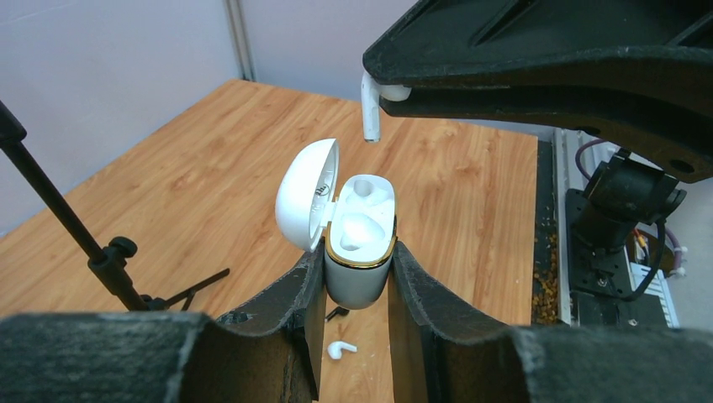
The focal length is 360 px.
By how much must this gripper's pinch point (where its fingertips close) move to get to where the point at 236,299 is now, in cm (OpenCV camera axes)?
(-15.2, 9.8, 29.2)

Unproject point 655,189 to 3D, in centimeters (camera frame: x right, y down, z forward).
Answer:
(32.6, -1.7, 40.1)

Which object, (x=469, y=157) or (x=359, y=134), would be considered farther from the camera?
(x=359, y=134)

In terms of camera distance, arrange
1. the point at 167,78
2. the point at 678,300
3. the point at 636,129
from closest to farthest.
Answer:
1. the point at 636,129
2. the point at 678,300
3. the point at 167,78

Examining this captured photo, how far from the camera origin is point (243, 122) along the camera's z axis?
73.4 cm

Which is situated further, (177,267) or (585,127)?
(177,267)

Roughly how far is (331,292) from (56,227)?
590 millimetres

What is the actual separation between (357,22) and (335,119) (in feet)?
0.68

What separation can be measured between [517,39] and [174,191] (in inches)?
23.19

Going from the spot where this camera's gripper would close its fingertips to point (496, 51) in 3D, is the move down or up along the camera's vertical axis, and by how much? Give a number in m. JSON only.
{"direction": "up", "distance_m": 0.064}

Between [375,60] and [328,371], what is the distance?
34.5cm

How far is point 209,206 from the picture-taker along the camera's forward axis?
1.827ft

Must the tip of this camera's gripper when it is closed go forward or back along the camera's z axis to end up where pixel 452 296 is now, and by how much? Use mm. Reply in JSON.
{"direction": "back", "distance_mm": 57}

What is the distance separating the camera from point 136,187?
0.59 meters

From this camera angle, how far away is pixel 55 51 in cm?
51.6

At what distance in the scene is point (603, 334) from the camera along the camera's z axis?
0.04 meters

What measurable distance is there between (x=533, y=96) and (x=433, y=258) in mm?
384

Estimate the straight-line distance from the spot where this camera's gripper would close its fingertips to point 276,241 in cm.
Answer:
38.1

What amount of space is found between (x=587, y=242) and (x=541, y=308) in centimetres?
12.3

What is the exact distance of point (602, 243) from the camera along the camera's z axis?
1.579ft

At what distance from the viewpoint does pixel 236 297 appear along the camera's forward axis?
443 mm

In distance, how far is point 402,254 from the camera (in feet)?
0.41

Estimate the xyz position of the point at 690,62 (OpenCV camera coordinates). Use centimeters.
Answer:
(7.9, -3.4, 8.6)

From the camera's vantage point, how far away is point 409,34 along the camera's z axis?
0.12 meters

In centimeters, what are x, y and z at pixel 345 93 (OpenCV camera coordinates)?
(-4.2, -26.4, 86.1)

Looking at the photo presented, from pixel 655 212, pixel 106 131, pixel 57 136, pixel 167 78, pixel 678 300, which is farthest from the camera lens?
pixel 167 78

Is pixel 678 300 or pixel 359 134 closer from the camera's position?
pixel 678 300
